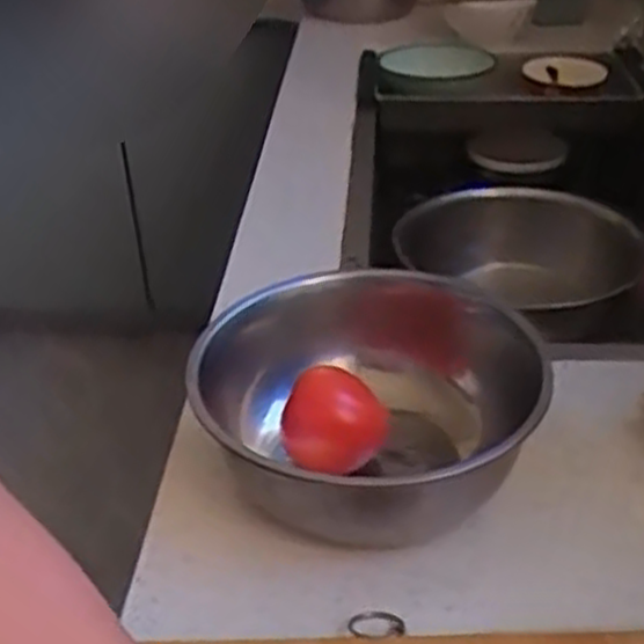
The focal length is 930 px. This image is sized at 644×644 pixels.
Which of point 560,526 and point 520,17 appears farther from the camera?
point 520,17

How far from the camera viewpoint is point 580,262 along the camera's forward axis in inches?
43.27

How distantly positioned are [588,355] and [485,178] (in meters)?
0.55

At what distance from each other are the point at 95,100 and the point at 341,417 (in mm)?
1613

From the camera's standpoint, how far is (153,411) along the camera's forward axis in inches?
81.30

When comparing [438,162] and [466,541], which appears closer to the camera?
[466,541]

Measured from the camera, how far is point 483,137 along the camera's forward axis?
1194 mm

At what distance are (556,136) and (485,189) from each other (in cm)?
13.4

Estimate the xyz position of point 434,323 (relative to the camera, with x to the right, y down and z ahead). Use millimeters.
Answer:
(78, 1, 638)

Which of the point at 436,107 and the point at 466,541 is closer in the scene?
the point at 466,541

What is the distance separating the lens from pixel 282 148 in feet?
4.50

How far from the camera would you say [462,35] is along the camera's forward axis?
4.452 feet

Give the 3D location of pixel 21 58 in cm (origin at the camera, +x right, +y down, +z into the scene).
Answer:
(-64.4, -56.6, 202.9)

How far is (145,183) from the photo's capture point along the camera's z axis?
2.02 metres

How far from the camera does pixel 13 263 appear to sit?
2.15 m

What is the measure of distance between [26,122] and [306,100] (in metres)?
0.94

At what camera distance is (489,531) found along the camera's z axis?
0.57 meters

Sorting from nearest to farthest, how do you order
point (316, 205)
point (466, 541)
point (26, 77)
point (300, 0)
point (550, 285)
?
point (466, 541), point (550, 285), point (316, 205), point (300, 0), point (26, 77)

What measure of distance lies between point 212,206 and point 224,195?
3.9cm

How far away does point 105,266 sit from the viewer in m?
2.10

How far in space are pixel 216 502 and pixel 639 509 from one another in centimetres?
26.8

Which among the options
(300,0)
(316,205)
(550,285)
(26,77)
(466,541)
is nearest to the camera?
(466,541)

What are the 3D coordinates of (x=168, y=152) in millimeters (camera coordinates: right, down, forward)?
(-322, -357, 1975)
